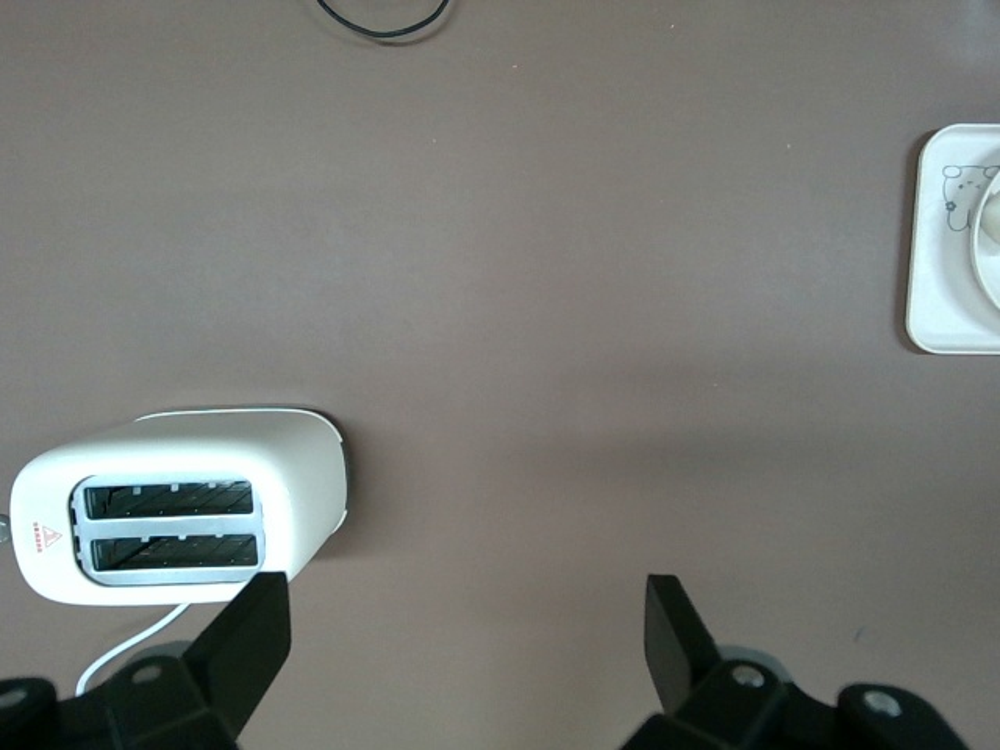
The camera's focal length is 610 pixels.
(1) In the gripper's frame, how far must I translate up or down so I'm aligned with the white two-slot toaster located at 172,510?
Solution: Down: 0.066 metres.
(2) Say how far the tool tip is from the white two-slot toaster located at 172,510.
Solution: Roughly 0.399 metres.
